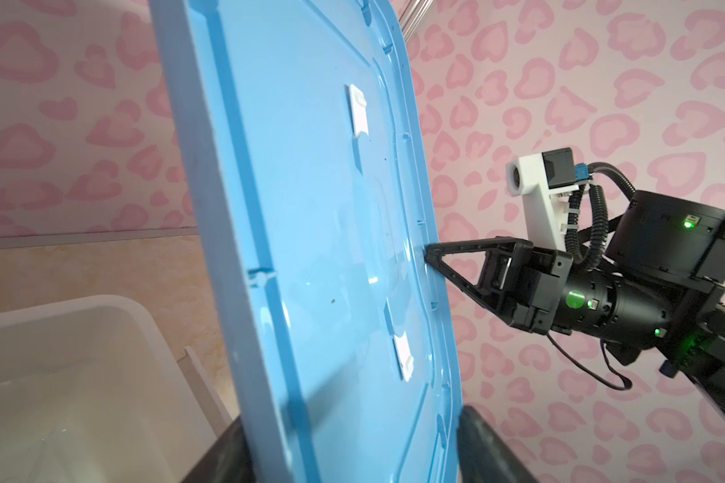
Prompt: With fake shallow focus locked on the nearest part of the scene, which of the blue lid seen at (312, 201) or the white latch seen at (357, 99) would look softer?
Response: The white latch

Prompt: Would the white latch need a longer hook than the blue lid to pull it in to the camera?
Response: Yes

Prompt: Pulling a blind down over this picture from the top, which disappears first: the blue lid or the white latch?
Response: The white latch

